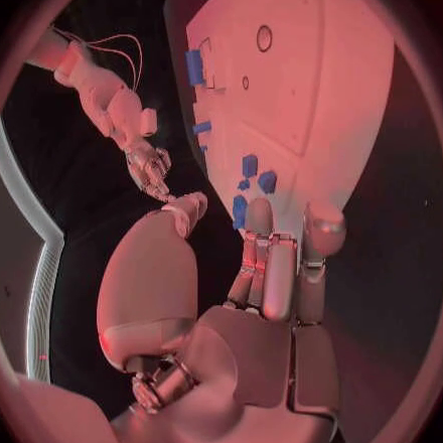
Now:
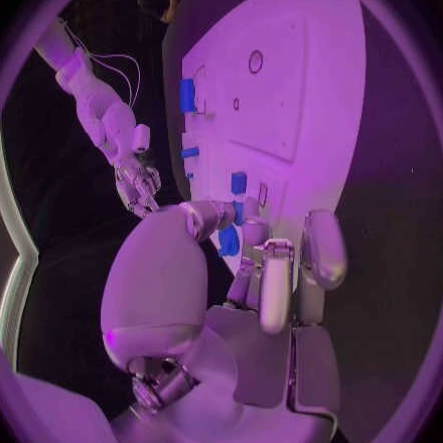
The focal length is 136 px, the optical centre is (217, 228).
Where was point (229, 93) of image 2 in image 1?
[237, 70]
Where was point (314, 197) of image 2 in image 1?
[322, 197]
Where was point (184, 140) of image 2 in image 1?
[196, 112]
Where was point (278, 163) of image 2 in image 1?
[288, 154]
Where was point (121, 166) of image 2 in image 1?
[131, 151]
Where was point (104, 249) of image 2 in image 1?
[125, 220]
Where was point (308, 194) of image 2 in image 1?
[316, 192]
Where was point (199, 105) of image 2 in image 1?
[208, 79]
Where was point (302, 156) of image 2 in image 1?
[313, 152]
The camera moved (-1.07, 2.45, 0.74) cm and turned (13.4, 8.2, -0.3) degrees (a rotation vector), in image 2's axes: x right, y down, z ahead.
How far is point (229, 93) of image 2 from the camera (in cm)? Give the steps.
Match in image 1: (237, 70)
Lens distortion: too large to triangulate
Estimated depth ~ 15.0 cm
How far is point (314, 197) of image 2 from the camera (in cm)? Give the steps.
Match in image 1: (322, 197)
Lens distortion: too large to triangulate
Estimated depth ~ 10.0 cm
